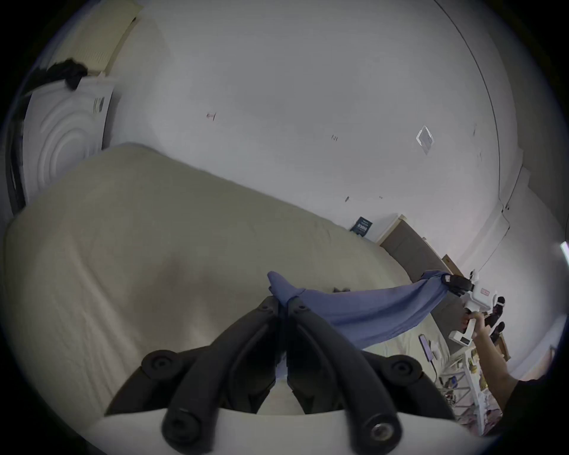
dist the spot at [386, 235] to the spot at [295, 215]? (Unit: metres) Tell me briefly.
roughly 0.956 meters

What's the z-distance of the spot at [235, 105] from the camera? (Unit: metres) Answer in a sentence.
The camera is 0.653 meters from the spot at [235, 105].

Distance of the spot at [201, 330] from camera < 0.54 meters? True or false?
True

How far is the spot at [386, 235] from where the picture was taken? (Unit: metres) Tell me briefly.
Around 1.306 meters.

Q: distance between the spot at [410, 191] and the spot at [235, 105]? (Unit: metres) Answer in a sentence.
My estimate is 1.428 meters.

